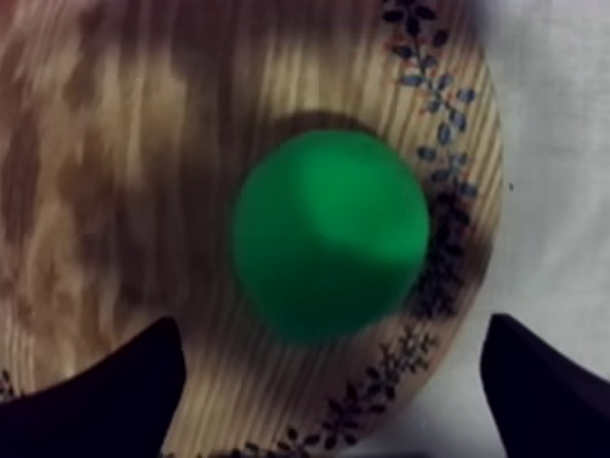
**Question:** The pear seen at (x=329, y=234) — how wide is it in reality?
**Answer:** I'd say 0.060 metres.

**Question:** which is deeper the board seen at (x=76, y=183) or the pear seen at (x=329, y=234)
**Answer:** That would be the board.

